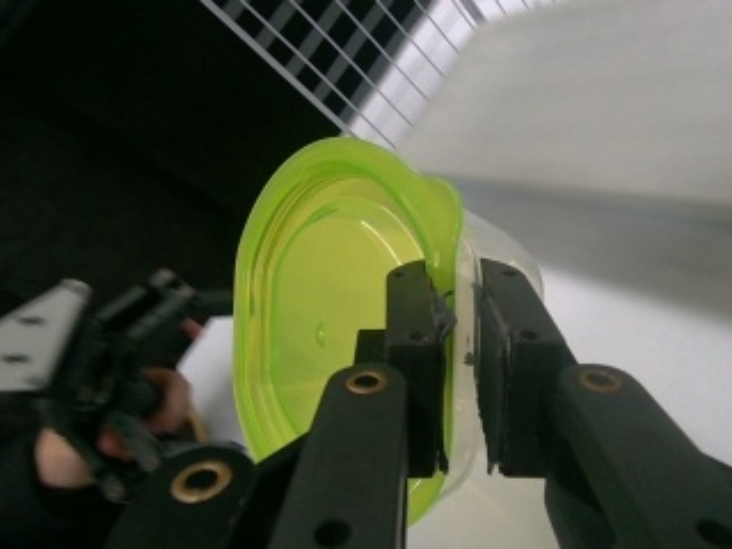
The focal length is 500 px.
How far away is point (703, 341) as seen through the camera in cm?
17.5

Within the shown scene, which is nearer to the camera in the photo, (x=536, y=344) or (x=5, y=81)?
(x=536, y=344)

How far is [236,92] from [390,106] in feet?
2.737

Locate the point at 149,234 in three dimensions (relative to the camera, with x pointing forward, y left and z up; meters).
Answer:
(1.196, 0.498, 0.093)

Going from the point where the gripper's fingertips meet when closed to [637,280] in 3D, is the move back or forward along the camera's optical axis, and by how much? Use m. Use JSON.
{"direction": "forward", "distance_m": 0.097}

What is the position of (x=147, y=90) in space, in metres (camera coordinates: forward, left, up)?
(1.122, 0.473, 0.402)

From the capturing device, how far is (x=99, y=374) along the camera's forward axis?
0.322 metres

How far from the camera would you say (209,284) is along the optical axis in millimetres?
1282

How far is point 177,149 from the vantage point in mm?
1185

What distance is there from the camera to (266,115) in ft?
4.088

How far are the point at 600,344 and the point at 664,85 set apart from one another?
0.133 metres

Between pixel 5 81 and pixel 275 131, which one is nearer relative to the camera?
pixel 5 81

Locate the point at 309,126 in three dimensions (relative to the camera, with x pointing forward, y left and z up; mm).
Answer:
(1289, 140, 378)

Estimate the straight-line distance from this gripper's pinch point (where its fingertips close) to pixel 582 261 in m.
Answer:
0.151

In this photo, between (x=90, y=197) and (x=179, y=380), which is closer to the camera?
(x=179, y=380)

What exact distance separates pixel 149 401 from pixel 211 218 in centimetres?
96.1

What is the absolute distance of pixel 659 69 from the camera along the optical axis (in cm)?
23.8

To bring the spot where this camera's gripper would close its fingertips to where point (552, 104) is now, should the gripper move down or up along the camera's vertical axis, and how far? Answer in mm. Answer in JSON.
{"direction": "up", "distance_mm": 109}

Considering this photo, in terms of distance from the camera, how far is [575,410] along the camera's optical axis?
64 millimetres

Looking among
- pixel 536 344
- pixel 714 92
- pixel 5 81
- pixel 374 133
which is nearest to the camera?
pixel 536 344

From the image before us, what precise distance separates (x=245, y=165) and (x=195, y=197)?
0.144 meters

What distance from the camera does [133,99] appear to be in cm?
111.6

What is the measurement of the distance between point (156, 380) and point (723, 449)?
0.354m

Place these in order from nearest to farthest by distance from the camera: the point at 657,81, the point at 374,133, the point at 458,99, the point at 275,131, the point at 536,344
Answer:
1. the point at 536,344
2. the point at 657,81
3. the point at 458,99
4. the point at 374,133
5. the point at 275,131

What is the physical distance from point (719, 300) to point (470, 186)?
17.0 cm

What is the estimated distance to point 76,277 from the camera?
113.6 cm

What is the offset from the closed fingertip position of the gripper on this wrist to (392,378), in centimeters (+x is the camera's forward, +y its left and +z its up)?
(-3.8, 1.5, -0.7)
